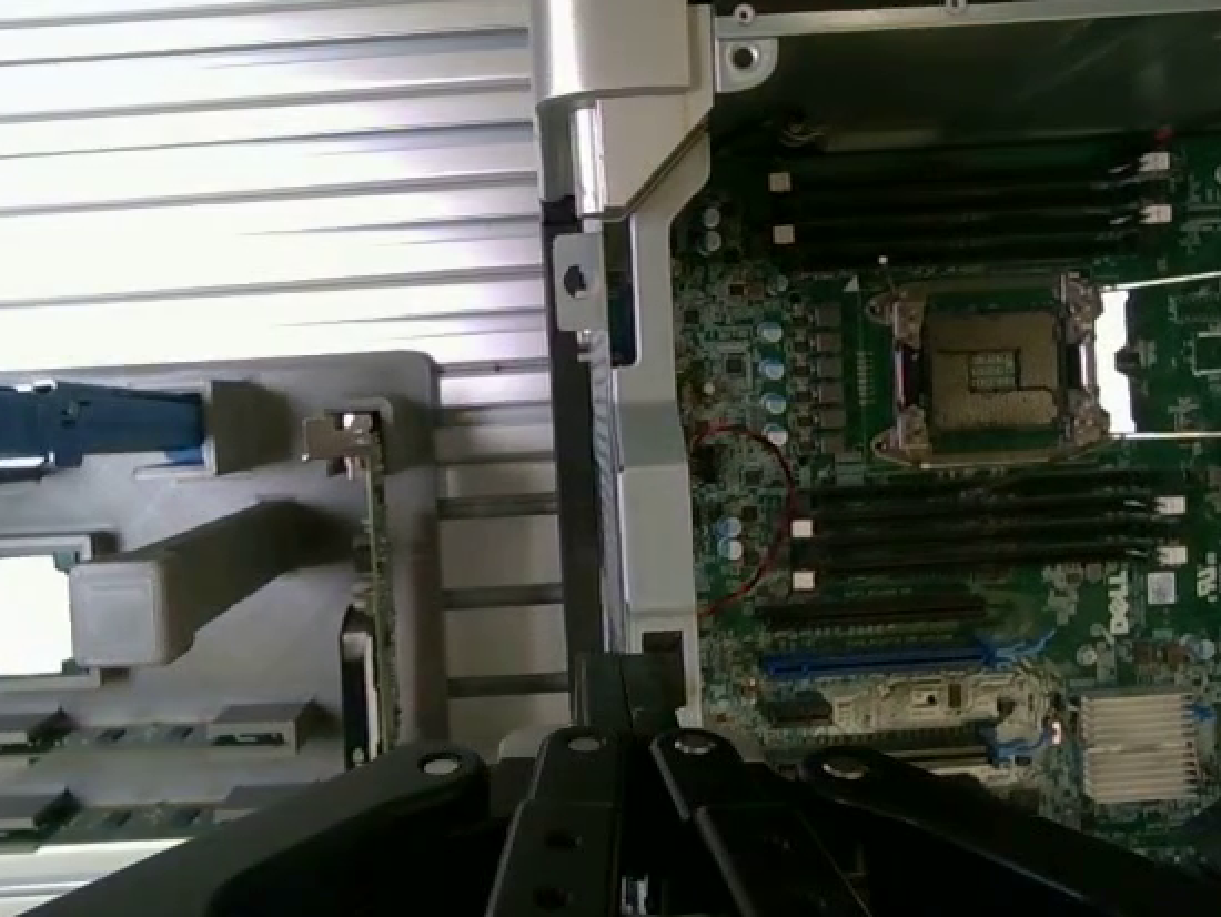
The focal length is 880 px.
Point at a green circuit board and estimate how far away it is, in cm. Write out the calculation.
Location: (1095, 682)
Endpoints: (967, 149), (967, 771)
Size in pixels = 771 - 149 = 622 px
True size ~ 25.5 cm
Depth = focal length * true size / size in pixels = 880 * 25.5 / 622 = 36.1 cm
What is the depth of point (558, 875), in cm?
7.9
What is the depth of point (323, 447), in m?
0.253
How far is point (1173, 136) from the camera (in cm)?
34.8
